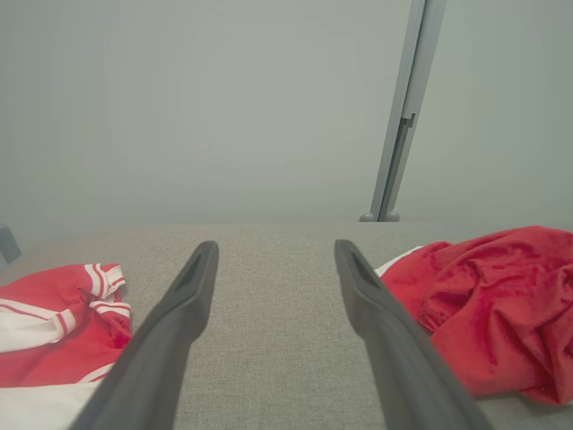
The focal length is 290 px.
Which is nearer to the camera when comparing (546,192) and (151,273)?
(151,273)

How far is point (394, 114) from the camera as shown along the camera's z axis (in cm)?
70.4

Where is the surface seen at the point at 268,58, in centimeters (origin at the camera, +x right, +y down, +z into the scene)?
(-3.6, -32.7, 62.2)

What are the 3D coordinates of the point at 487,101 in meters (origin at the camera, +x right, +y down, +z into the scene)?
(0.482, -0.271, 0.704)

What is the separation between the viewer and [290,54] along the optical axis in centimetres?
62.2

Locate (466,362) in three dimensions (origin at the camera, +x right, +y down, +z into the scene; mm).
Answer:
(139, 114, 218)

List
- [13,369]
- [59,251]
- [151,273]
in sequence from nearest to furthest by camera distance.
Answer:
[13,369] → [151,273] → [59,251]

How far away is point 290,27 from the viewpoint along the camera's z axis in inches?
23.66

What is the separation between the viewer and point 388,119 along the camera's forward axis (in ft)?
2.32

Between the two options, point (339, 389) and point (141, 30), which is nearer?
point (339, 389)

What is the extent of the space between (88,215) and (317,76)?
2.114 ft

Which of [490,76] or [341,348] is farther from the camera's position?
[490,76]

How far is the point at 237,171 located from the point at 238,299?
46.0cm

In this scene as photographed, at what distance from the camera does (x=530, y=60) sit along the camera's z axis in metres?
0.67

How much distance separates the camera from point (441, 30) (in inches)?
24.78

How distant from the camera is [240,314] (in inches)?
11.50

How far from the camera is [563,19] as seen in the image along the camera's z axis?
24.70 inches

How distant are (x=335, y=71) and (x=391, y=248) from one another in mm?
427

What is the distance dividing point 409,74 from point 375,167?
0.724 ft

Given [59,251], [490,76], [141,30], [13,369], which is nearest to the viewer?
[13,369]

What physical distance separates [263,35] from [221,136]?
0.22m

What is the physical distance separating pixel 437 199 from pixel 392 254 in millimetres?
516

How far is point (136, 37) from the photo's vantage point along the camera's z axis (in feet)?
1.89
